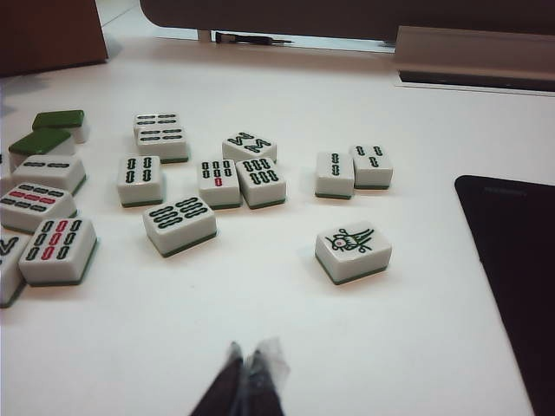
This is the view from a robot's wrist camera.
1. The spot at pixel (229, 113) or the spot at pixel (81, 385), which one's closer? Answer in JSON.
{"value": "spot at pixel (81, 385)"}
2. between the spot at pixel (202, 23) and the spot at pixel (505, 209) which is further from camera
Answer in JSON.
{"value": "spot at pixel (202, 23)"}
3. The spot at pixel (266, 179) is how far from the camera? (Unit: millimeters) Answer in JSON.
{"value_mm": 330}
